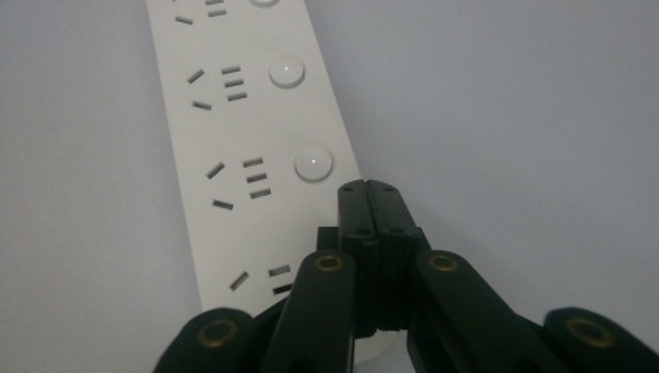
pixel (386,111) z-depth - 17.2 cm
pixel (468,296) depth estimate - 6.1 cm
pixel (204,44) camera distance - 14.0 cm
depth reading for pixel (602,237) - 16.4 cm
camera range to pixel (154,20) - 14.2 cm
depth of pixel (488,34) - 19.1 cm
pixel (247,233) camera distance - 11.9 cm
